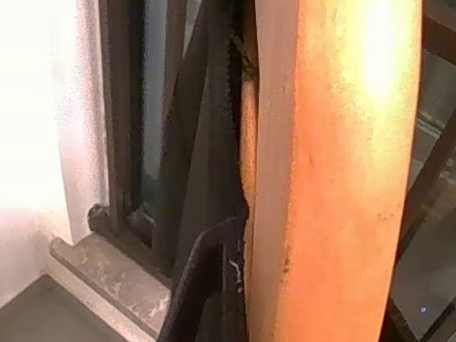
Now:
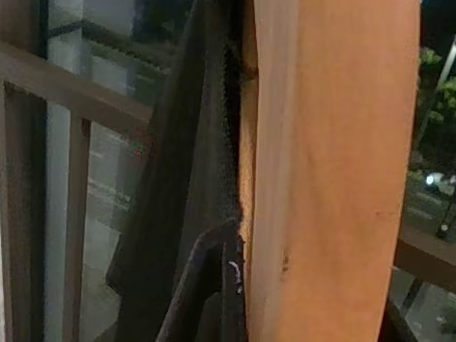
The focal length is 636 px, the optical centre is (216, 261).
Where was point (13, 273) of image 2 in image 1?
[113, 84]
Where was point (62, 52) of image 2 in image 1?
out of view
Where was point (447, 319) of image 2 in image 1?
out of view
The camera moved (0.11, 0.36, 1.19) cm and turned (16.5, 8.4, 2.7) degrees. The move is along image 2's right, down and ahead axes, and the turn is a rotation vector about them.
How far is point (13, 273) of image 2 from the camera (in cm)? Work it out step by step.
Match in image 1: (113, 84)
Lens distortion: small
Without the rotation = (113, 84) rotated by (-16.5, -8.4, -2.7) degrees = (15, 276)
Shift in y = 276 - 273 = 3 px, too small to triangulate
Estimated depth ≈ 104.2 cm
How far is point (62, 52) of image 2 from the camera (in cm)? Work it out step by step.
Match in image 1: out of view, so can't triangulate
Estimated depth ≈ 82.3 cm
